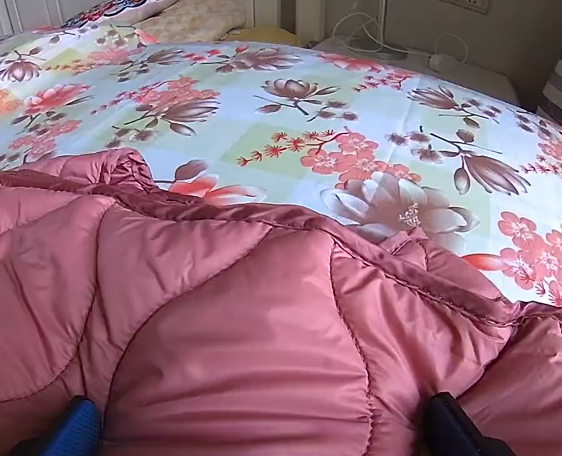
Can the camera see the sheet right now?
Yes
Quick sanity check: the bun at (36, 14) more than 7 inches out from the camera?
No bun visible
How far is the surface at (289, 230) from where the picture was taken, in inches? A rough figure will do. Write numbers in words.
Five inches
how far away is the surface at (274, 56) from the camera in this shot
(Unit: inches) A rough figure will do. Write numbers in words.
Sixteen inches
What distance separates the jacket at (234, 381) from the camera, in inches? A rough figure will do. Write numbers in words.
Three inches
